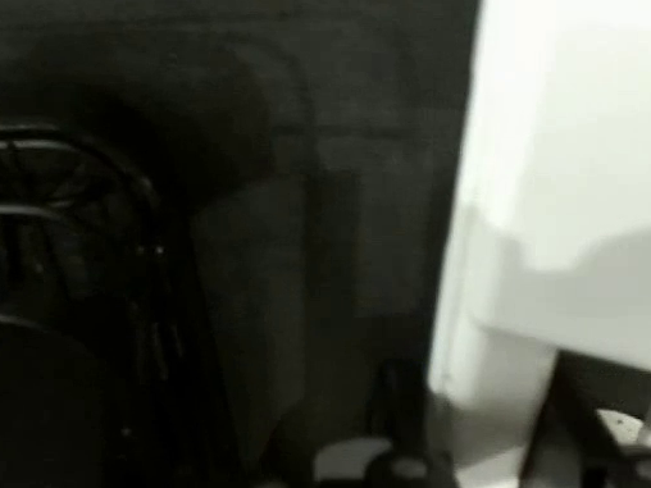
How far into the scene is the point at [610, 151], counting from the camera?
11.6 centimetres.
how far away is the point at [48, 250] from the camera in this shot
26.4 centimetres.
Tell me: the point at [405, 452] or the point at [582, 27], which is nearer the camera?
The point at [582, 27].
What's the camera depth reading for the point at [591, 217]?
12.2 centimetres.
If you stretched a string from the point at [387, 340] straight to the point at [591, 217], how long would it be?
24.5 centimetres.
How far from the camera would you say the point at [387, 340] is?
36.3 centimetres.
